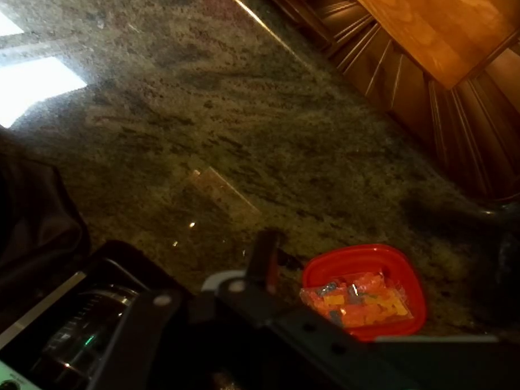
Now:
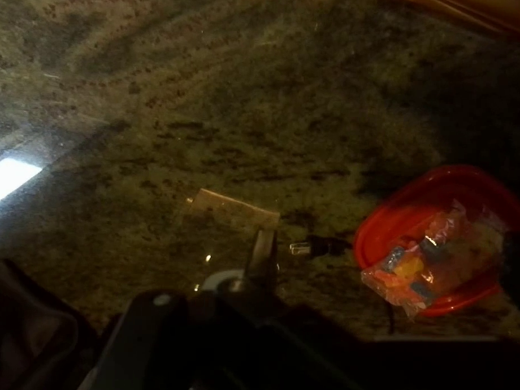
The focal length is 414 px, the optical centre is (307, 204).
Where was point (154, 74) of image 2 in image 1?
[226, 102]
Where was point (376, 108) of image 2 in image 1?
[357, 189]
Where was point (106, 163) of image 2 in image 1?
[164, 139]
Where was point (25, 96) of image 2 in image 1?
[133, 74]
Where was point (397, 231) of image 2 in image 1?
[337, 272]
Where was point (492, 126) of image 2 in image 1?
[424, 234]
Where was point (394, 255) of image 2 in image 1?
[328, 287]
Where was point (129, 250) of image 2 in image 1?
[148, 201]
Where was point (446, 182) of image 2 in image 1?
[381, 255]
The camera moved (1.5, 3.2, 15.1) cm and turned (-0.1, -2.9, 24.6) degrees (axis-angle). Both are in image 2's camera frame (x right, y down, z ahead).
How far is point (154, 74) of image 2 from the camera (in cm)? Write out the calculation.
Same point in image 1: (226, 102)
Lens distortion: small
With the camera's turn undone = (226, 102) rotated by (0.1, 2.9, -24.6) degrees = (212, 141)
Shift in y = 141 - 74 = 67 px
Pixels from centre = 141 - 204 = -63 px
Depth = (focal length * move down - pixels from centre * move ahead) / shift = (414 * 3.2 - (-63) * 15.1) / 67 = (1324.8 - (-951.3)) / 67 = 2276.1 / 67 = 34.0 cm
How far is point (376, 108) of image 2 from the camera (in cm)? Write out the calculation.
Same point in image 1: (357, 189)
Lens distortion: small
With the camera's turn undone = (357, 189) rotated by (0.1, 2.9, -24.6) degrees = (367, 164)
Shift in y = 164 - 108 = 56 px
Pixels from centre = 164 - 204 = -40 px
Depth = (focal length * move down - pixels from centre * move ahead) / shift = (414 * 3.2 - (-40) * 15.1) / 56 = (1324.8 - (-604)) / 56 = 1928.8 / 56 = 34.4 cm
